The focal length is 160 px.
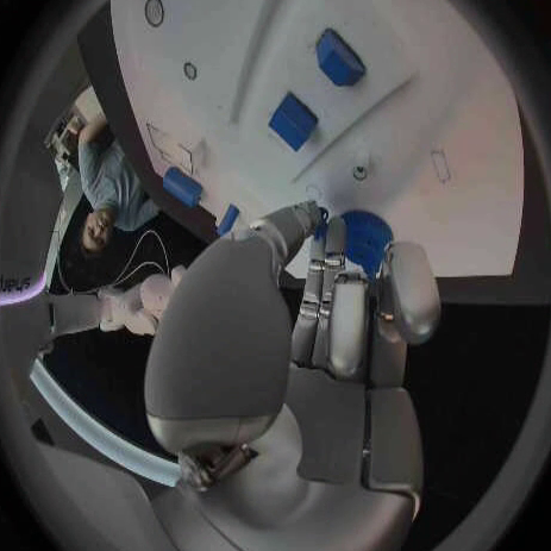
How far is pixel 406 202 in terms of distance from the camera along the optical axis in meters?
0.09

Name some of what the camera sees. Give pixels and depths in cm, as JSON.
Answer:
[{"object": "blue disc", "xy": [363, 239], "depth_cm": 12.6}]

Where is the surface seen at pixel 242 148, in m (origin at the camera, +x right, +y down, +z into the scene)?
(-0.030, -0.089, 0.124)

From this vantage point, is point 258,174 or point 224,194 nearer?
point 258,174

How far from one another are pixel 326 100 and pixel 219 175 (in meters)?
0.15

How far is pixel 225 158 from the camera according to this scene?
0.477 ft

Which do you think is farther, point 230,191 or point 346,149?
point 230,191

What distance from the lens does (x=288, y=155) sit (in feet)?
0.35

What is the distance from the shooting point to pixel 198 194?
228 mm

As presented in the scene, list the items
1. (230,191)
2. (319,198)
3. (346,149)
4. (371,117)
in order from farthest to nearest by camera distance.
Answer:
1. (230,191)
2. (319,198)
3. (346,149)
4. (371,117)

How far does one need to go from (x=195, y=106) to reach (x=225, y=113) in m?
0.03

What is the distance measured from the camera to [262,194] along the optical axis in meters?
0.17

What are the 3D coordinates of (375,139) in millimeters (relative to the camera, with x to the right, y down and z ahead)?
(58, -63, 70)

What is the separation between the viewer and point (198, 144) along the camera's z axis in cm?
13.6

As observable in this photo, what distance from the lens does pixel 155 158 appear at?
0.21 metres

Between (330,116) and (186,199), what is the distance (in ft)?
0.73

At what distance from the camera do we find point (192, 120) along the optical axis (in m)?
0.11
